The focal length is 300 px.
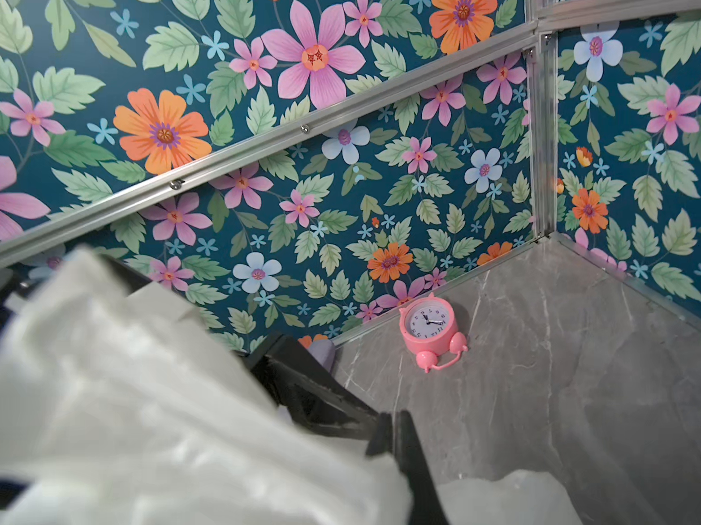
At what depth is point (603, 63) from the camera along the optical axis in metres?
0.409

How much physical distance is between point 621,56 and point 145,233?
30.70 inches

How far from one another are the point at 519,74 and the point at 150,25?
1.921ft

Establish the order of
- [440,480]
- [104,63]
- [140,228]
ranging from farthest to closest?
[140,228]
[104,63]
[440,480]

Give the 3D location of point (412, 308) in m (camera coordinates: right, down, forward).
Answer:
(0.129, 0.085, 0.596)

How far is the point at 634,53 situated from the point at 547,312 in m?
0.383

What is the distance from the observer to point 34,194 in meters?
0.502

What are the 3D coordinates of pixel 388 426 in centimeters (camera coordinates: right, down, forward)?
(1.1, 4.2, 8.3)

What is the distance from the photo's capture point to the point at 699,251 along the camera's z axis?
0.369 m

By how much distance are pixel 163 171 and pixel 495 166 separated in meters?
0.606

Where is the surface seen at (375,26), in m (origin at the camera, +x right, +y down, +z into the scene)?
(0.041, -0.341, 0.459)

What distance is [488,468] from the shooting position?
15.06 inches

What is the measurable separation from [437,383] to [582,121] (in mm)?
496

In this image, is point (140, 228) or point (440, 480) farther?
point (140, 228)

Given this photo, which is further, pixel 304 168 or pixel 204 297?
pixel 204 297

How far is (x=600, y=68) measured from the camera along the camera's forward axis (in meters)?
0.415

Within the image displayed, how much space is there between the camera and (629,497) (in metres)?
0.304

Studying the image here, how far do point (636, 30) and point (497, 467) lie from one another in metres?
0.569

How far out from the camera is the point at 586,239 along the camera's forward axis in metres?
0.574

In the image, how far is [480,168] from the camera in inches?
23.57

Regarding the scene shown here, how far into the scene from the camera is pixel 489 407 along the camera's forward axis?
437mm

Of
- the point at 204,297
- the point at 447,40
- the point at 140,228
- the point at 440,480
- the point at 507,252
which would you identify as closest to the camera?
the point at 440,480

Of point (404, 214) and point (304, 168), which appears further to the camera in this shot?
point (404, 214)
